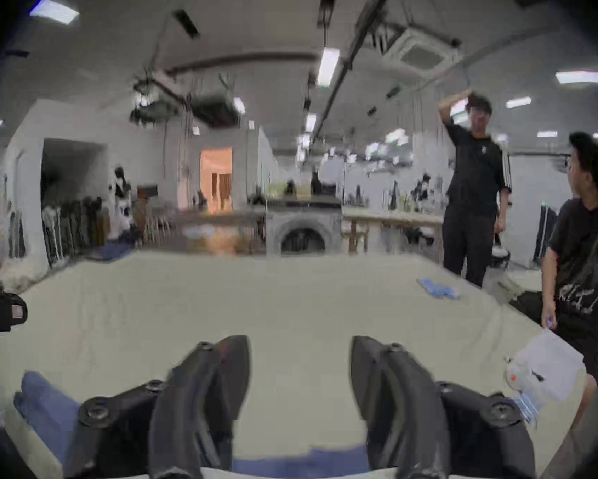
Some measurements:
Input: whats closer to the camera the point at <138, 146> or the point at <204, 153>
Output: the point at <138, 146>
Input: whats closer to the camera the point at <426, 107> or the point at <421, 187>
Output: the point at <421, 187>
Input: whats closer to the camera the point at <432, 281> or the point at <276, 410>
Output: the point at <276, 410>
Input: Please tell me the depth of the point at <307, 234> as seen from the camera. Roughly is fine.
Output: about 1.6 meters
